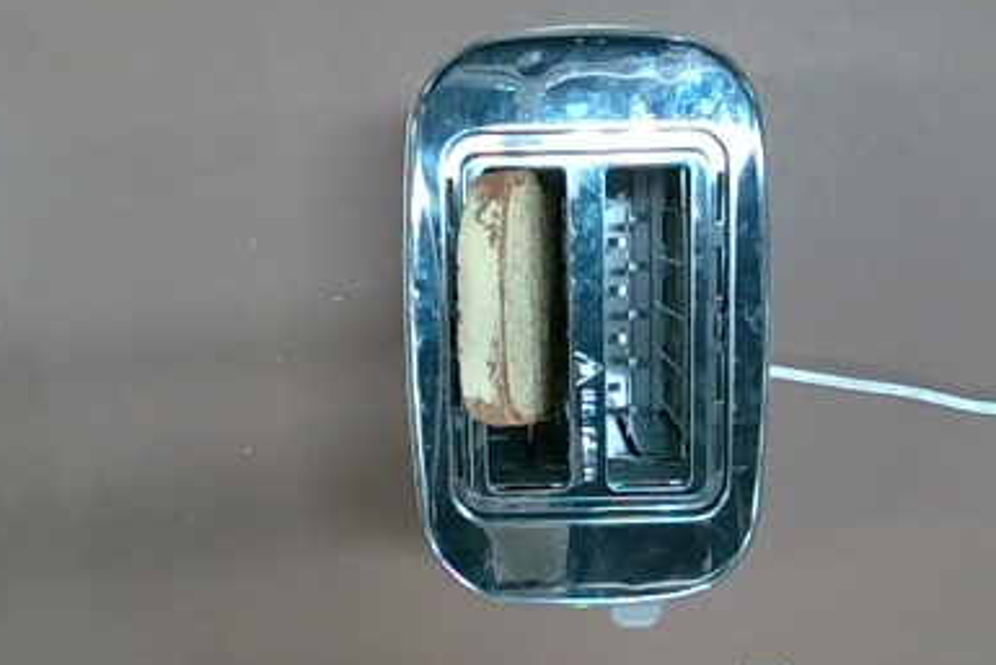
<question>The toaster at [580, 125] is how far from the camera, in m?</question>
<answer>around 0.412 metres</answer>
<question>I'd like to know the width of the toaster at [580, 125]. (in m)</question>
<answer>around 0.154 metres</answer>
